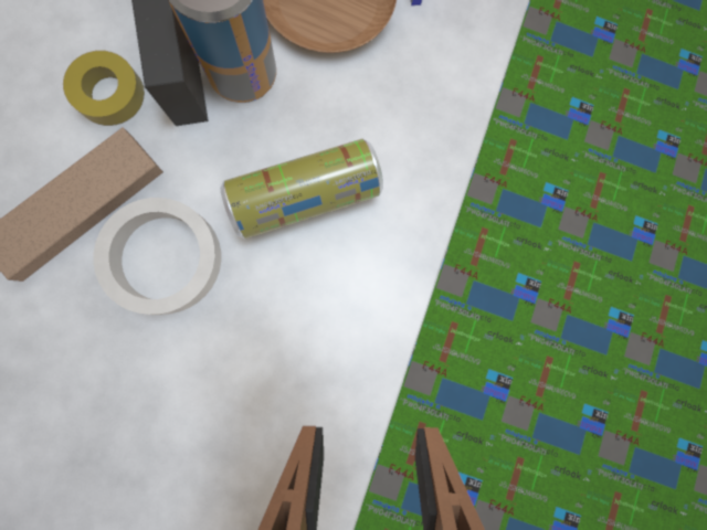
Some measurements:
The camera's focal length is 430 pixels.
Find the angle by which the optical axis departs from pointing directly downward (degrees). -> 8
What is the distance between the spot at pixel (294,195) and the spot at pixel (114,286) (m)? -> 0.171
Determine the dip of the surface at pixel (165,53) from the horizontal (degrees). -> 0
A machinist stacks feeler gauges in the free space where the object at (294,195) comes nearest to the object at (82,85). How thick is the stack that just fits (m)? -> 0.117
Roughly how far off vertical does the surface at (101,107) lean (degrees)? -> 90
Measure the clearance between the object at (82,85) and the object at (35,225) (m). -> 0.015
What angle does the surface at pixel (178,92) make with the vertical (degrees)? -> 0
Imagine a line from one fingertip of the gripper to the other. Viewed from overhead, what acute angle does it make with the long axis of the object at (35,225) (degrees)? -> 42
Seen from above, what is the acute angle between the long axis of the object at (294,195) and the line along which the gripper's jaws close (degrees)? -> 20
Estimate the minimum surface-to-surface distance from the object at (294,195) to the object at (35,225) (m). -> 0.064
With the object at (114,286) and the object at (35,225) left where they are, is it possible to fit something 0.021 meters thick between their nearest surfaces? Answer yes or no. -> no
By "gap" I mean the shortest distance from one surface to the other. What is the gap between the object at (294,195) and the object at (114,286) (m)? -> 0.021
